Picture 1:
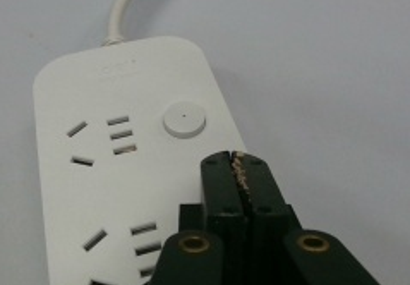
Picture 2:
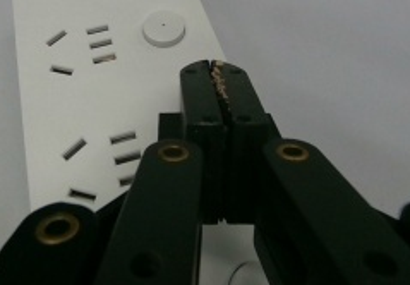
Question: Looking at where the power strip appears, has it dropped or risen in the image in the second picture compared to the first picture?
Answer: risen

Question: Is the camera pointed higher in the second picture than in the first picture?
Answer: no

